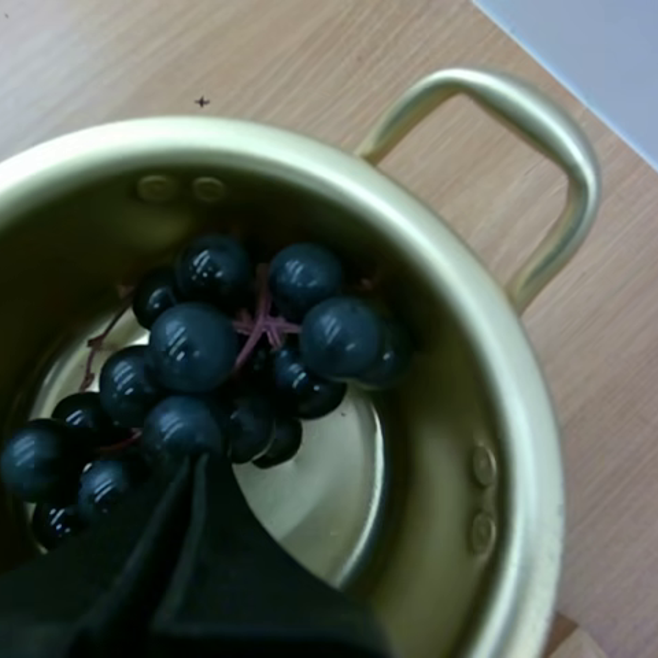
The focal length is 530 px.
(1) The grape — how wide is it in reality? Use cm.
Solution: Looks like 2.1 centimetres.
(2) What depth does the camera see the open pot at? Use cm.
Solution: 12.4 centimetres.
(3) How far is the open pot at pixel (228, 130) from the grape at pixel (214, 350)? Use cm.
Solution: Looks like 5.2 centimetres.
